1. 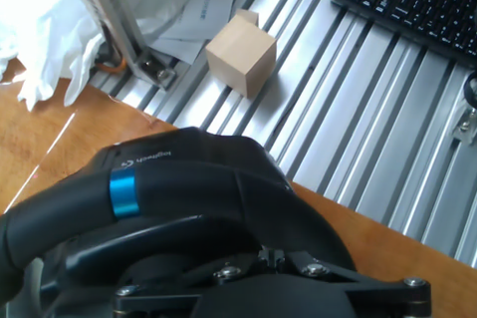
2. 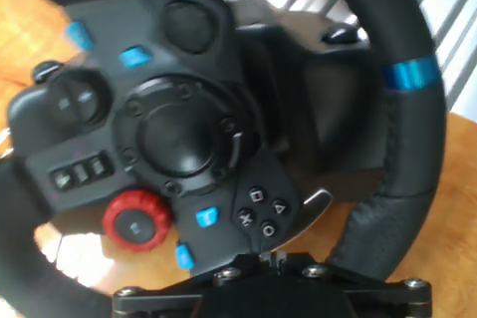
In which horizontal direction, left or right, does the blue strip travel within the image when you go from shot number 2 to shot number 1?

left

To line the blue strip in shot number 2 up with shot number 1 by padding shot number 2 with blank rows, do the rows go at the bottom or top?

top

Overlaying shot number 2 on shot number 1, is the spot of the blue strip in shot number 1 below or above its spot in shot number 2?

below

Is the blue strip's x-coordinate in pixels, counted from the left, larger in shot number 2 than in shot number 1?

yes

